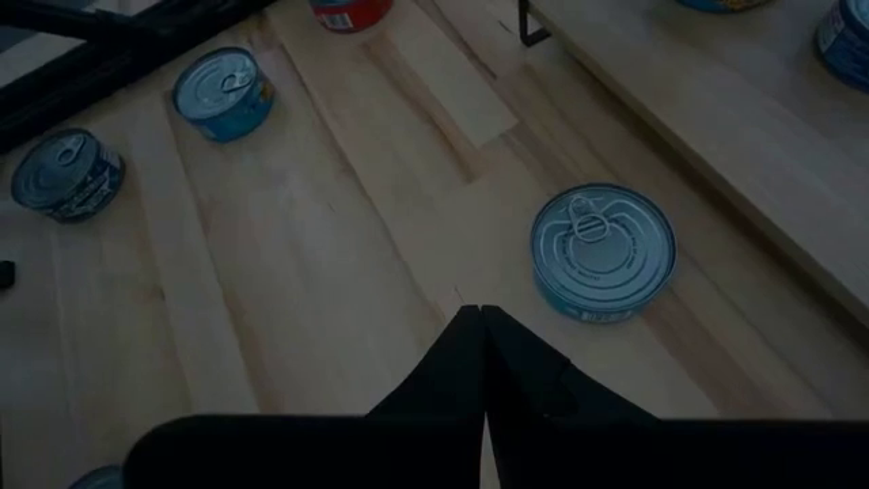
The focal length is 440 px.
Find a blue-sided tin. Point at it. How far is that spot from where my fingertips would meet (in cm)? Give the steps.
Where the fingertips would meet: pixel (481, 323), depth ~ 10.9 cm
Blue-sided tin: pixel (602, 232), depth ~ 27.4 cm
Ahead = object depth - fingertip depth = 27.4 - 10.9 = 16.5 cm
Right of the fingertips ~ 9.1 cm
Down from the fingertips ~ -2.8 cm
Total distance = sqrt(ahead**2 + right**2 + down**2) = sqrt(16.5**2 + 9.1**2 + (-2.8)**2) = 19.0 cm
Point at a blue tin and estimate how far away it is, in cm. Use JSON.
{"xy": [843, 31], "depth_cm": 25.6}
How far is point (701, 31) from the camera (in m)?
0.30
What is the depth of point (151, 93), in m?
0.47
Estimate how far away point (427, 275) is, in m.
0.32
